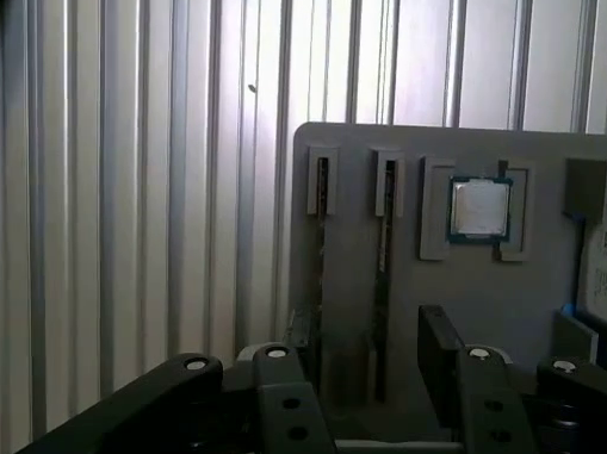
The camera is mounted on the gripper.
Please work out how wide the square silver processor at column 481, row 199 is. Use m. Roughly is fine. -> 0.03
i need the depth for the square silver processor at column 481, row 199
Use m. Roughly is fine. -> 0.26
